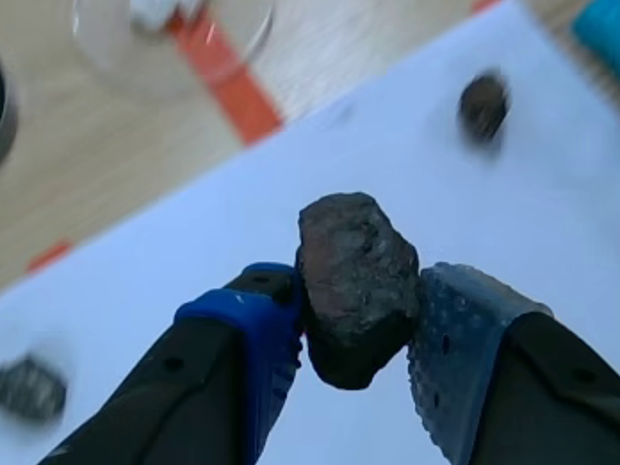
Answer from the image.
Query: Which one is less deep in the scene, the surface at 521,364 or the surface at 239,32?
Result: Should be the surface at 521,364.
Query: How far is the flat white rectangular streak plate at pixel 594,257 from me, looking through this camera? In centimetres, please.
Result: Close to 26 cm.
Query: From the camera, how far is the surface at 152,232? In centimetres, please.
Result: Close to 27 cm.
Query: What's the depth to the surface at 193,278? In centimetres, please.
Result: I'd estimate 26 cm.
Query: Is the surface at 255,31 less than 60 cm from the camera?
Result: yes
Query: Judging from the image, how far is the surface at 387,138 from the flat white rectangular streak plate at pixel 594,257? In centimetres, please.
Result: That's roughly 9 cm.
Query: what depth is the surface at 387,138 at
In centimetres, please.
Result: That's 28 cm.
Query: how far the surface at 166,239 from the surface at 255,31
In centimetres, please.
Result: About 10 cm.
